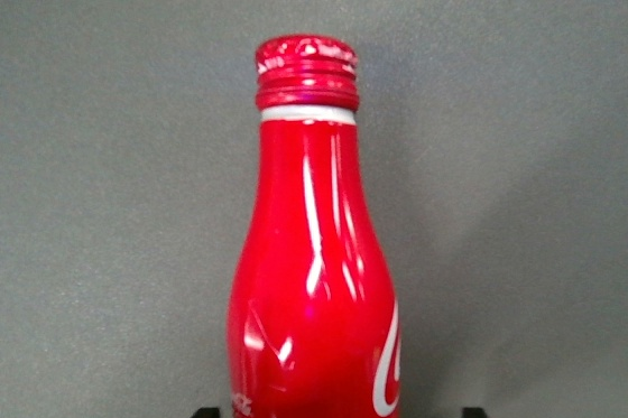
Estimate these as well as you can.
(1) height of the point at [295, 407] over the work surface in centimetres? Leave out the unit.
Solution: 4.6
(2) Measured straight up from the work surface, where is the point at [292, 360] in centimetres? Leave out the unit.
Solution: 4.6
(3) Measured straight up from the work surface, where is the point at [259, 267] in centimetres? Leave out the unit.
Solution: 3.9
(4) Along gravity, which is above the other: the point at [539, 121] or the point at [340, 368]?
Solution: point at [340, 368]
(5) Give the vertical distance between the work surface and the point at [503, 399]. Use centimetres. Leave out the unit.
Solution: 0.0
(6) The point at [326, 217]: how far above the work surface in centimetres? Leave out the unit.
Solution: 3.8
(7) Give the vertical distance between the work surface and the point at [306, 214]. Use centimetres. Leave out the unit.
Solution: 3.9
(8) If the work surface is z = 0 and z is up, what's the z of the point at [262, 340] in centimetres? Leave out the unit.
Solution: 4.4
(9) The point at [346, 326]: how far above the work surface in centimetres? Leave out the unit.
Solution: 4.4
